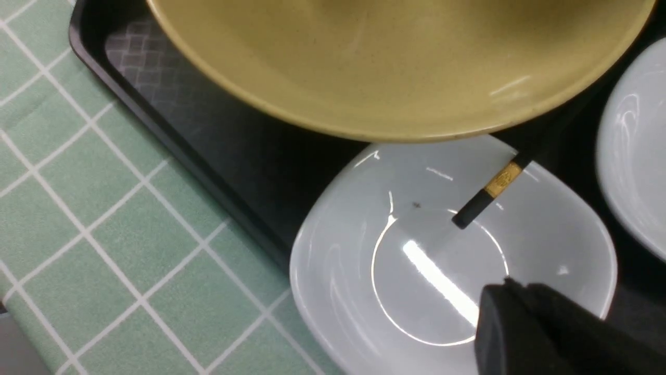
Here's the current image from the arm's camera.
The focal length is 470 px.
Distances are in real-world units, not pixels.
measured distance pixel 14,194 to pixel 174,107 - 0.09m.
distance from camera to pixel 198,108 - 0.26m.
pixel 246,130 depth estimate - 0.26m.
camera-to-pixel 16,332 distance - 0.23m.
